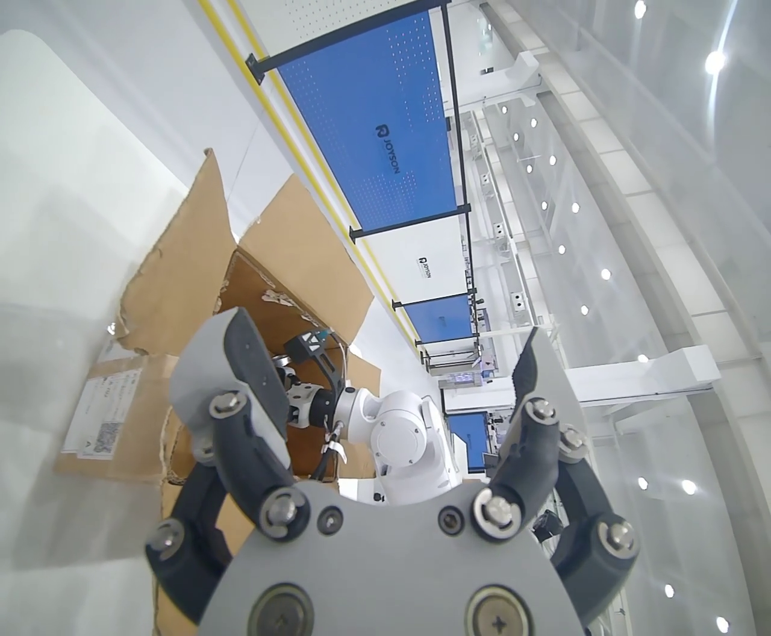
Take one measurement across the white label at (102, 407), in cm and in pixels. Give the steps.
True span ≈ 7.7 cm
Opposite edges: (85, 457), (115, 374)
Apparent span = √((115 - 85)² + (457 - 374)²) = 88 px
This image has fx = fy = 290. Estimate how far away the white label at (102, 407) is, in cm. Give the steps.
Distance from the camera = focal length · true span / apparent span = 290 · 7.7 / 88 = 25.4 cm
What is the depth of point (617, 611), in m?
4.27
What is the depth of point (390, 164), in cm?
223.8
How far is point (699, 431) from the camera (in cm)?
400.5
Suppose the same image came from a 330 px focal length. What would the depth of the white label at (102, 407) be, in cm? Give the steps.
Distance from the camera = focal length · true span / apparent span = 330 · 7.7 / 88 = 28.9 cm
